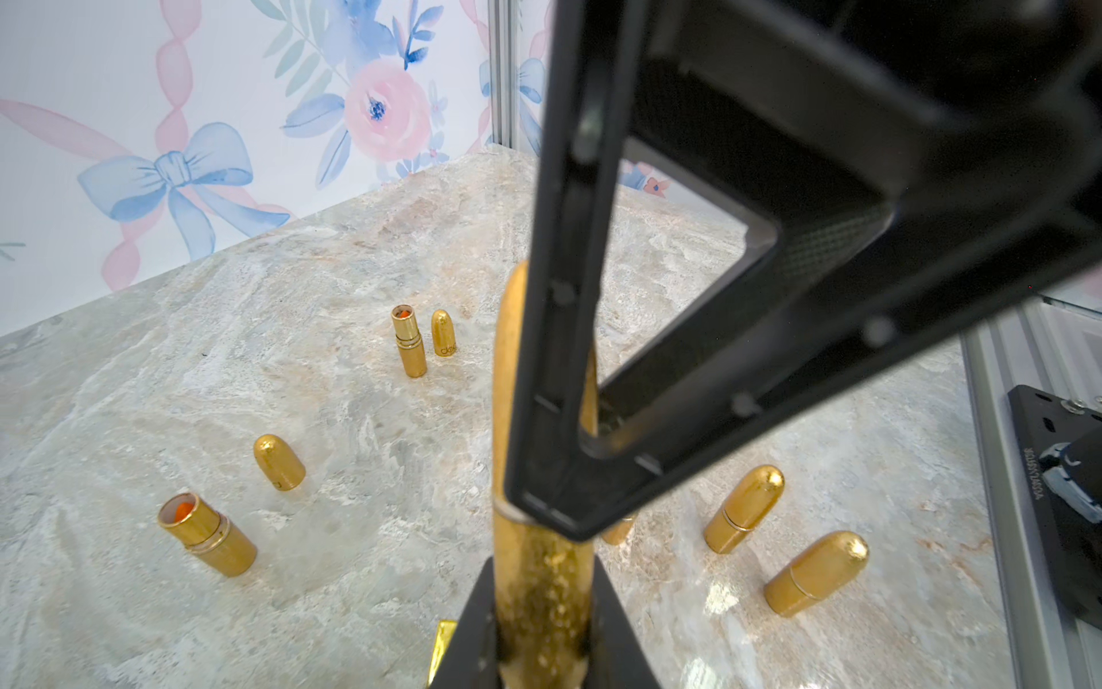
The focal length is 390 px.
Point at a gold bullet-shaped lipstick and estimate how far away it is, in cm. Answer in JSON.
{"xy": [759, 489], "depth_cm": 19.9}
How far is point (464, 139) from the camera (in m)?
0.682
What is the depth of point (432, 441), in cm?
28.5
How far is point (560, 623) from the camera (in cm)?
6.7
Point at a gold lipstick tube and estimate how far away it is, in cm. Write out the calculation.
Pixel: (407, 336)
Edge pixels: (400, 304), (418, 377)
Size in the image = √((418 − 400)² + (377 − 304)²) = 75 px
True size ≈ 6.0 cm
Distance = focal length × true size ÷ size in the image = 390 × 6.0 ÷ 75 = 31.2 cm
